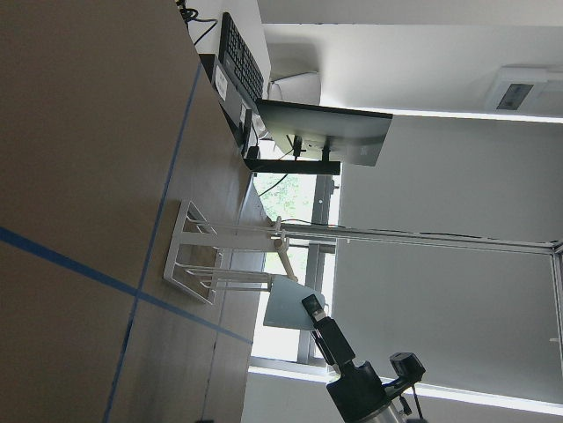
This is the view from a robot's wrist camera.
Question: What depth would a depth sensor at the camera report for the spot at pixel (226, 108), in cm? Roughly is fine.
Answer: 96 cm

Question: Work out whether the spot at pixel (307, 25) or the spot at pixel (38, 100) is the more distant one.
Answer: the spot at pixel (307, 25)

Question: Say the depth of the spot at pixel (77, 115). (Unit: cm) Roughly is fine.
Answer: 40 cm

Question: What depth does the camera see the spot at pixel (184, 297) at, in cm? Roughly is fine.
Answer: 71 cm

